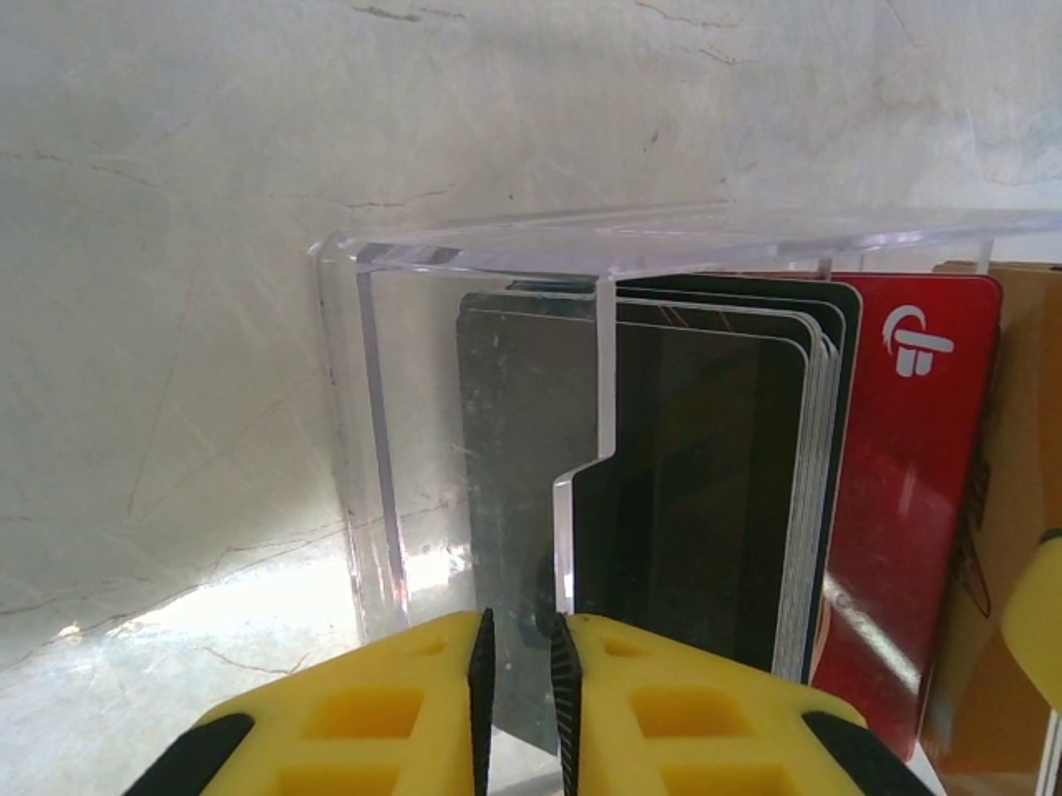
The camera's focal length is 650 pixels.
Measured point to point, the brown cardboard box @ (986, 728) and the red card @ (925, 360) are 6.3 cm apart.
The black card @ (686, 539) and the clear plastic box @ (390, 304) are 5.9 cm apart.
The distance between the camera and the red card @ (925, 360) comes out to 9.8 cm.
